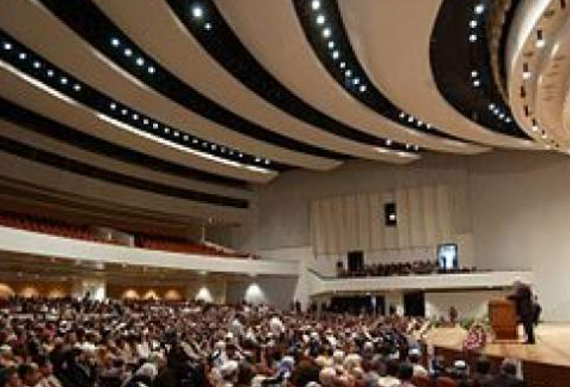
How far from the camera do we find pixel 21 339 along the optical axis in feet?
32.3

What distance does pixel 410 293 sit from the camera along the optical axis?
28330mm

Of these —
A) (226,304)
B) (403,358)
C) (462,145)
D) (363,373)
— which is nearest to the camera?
(363,373)

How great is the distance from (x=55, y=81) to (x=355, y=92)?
7.56m

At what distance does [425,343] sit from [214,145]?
600 inches

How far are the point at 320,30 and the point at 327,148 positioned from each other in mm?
10956

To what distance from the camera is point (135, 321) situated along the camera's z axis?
15.8m

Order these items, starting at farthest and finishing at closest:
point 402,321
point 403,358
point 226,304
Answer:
point 226,304, point 402,321, point 403,358

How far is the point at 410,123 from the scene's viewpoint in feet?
72.9

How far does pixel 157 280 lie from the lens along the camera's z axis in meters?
30.7

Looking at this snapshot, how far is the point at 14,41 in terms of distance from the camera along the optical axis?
52.1 ft

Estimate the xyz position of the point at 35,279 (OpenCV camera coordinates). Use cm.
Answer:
(-873, 301, 2604)

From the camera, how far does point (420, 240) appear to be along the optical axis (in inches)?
1139

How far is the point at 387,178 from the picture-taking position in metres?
30.2

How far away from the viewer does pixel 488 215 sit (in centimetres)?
2761

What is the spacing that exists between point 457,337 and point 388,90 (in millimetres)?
6176

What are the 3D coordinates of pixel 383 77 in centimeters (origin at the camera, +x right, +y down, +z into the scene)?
(219, -260, 1677)

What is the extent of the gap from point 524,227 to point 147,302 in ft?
43.8

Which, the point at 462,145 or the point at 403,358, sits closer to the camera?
the point at 403,358

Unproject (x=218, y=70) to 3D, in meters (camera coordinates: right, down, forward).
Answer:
(-1.48, -2.74, 16.76)

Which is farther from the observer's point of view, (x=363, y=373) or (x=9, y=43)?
(x=9, y=43)

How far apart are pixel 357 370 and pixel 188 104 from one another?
48.0 feet

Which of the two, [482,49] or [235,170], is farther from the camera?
[235,170]
